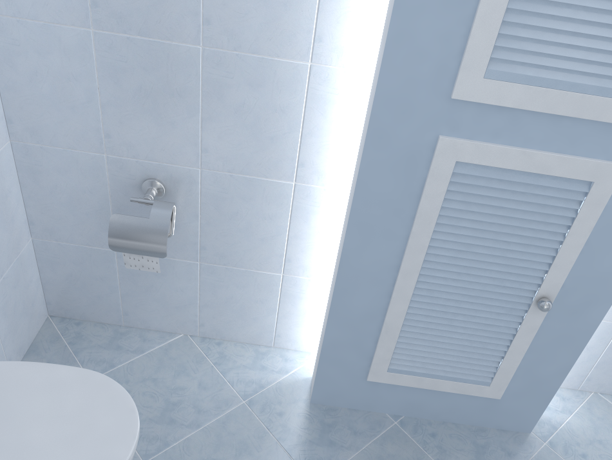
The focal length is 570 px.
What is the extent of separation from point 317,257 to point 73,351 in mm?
840

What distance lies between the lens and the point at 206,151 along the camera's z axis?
1488 millimetres

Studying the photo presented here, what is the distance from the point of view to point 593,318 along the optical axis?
1.47 metres

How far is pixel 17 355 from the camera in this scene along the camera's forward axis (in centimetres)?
174

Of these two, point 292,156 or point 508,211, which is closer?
point 508,211

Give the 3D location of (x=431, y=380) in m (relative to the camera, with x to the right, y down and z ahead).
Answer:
(0.36, 0.44, 1.65)

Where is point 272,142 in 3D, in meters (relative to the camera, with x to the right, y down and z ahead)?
(-0.09, -0.22, 1.46)

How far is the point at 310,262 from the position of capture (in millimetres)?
1690

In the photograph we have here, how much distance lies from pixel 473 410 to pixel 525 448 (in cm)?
20

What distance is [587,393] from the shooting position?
1.94 m

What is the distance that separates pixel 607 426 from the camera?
1.84 meters

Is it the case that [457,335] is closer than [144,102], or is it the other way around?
[144,102]

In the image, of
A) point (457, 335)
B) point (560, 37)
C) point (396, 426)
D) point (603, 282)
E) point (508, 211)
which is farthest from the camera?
point (396, 426)

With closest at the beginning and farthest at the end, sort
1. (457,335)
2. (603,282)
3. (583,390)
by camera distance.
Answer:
(603,282)
(457,335)
(583,390)

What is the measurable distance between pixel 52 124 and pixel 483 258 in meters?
1.14

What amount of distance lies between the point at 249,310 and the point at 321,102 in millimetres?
757

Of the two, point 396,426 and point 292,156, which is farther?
point 396,426

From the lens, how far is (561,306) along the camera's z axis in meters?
1.45

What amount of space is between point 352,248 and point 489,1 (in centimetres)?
63

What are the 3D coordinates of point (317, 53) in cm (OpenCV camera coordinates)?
(3, -40, 131)

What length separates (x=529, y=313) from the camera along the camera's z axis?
4.80 ft

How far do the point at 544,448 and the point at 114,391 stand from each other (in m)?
1.29

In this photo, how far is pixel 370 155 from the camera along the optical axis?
1230mm
